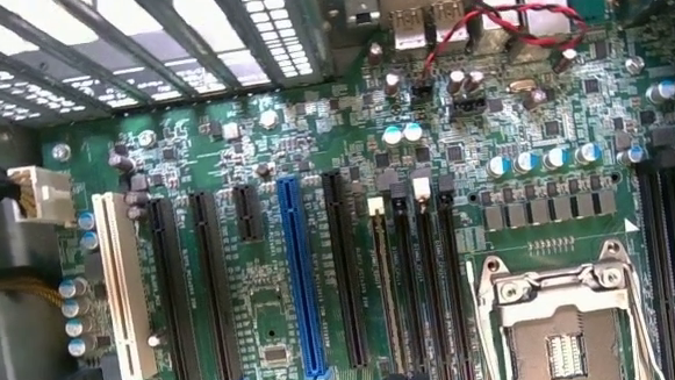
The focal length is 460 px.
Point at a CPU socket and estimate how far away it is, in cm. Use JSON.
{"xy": [566, 352], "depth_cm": 21.1}
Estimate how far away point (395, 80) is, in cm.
19.9
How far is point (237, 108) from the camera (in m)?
0.21
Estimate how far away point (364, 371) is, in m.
0.22
